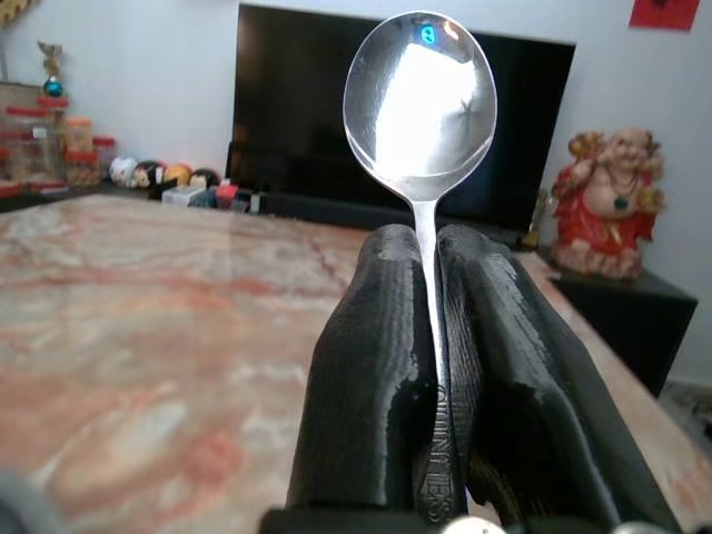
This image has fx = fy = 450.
| measured depth of point (118, 443) | 26 cm. |
| measured depth of point (112, 368) | 33 cm. |
| measured depth of point (228, 293) | 49 cm. |
